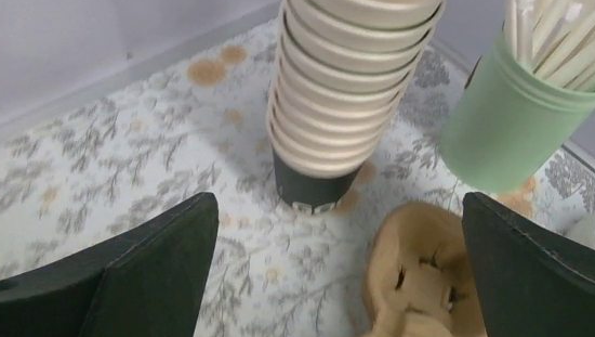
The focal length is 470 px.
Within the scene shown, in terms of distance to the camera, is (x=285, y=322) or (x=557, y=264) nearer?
(x=557, y=264)

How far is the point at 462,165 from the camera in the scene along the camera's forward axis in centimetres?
45.8

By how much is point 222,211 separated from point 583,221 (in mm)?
344

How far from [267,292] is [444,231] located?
15.3 centimetres

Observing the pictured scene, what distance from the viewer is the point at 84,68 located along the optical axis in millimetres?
493

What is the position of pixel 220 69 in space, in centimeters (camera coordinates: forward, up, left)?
(52.2, 11.0, 8.5)

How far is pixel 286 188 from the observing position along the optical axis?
40.0 centimetres

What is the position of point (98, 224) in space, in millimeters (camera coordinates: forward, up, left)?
(417, -47, 167)

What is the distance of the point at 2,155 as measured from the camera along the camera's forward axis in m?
0.444

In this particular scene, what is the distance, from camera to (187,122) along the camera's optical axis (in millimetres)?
480

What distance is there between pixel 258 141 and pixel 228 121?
0.126 feet

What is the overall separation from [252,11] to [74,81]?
22.2 centimetres

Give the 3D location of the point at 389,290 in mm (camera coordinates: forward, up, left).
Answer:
(365, -95, -73)

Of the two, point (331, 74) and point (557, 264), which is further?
point (331, 74)

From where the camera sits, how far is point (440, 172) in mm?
474

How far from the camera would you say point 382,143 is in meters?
0.488

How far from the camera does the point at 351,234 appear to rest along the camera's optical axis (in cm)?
42.9

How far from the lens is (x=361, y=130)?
0.306 m

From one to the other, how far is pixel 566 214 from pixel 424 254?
0.608 feet

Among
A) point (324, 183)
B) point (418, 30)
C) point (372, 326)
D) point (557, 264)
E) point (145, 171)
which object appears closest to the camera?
point (557, 264)

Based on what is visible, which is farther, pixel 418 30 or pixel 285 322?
pixel 285 322

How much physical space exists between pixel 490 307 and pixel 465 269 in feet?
0.918

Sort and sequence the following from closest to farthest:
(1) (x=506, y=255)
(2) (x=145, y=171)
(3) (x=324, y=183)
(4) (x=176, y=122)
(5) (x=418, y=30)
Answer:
(1) (x=506, y=255) → (5) (x=418, y=30) → (3) (x=324, y=183) → (2) (x=145, y=171) → (4) (x=176, y=122)
